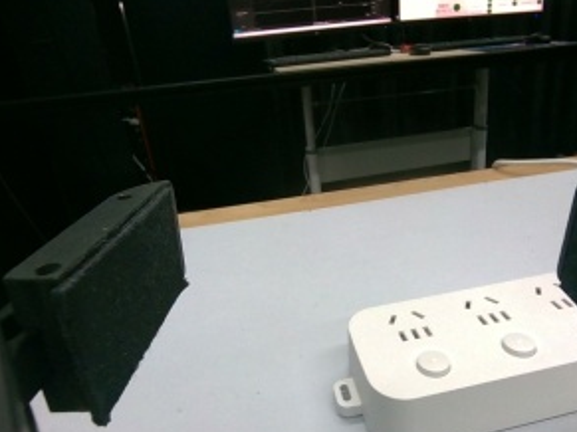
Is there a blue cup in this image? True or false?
false

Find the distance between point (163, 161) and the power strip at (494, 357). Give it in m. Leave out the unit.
2.10

